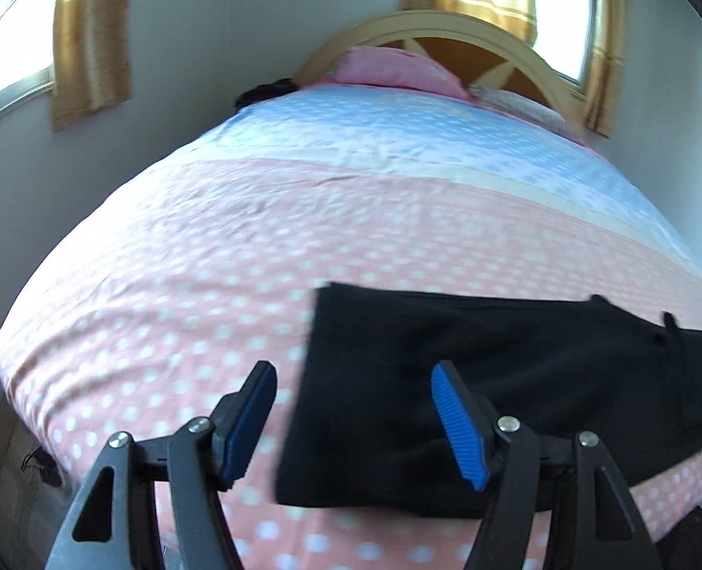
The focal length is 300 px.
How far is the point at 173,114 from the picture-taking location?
114.0 centimetres

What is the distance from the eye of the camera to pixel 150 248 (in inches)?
8.85

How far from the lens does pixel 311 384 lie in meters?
0.136

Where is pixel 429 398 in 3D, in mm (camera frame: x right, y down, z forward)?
(39, 57, 138)

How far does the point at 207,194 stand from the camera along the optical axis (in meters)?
0.297

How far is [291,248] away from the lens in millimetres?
236

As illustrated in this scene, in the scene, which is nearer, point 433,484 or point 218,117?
point 433,484

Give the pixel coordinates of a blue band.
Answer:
(409, 130)

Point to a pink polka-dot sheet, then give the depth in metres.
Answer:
(192, 275), 0.204 metres

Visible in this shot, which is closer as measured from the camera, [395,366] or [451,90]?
[395,366]

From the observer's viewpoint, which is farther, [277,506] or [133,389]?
[133,389]

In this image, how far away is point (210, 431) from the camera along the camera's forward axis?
0.065 m

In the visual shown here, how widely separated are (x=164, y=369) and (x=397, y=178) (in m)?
0.325

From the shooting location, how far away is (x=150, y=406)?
5.11 inches

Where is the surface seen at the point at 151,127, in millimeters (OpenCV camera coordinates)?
(-950, -759, 1019)

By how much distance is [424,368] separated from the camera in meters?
0.150

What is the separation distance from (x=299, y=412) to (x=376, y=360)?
4.7cm

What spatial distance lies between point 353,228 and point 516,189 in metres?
0.290

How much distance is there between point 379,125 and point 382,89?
70.6cm
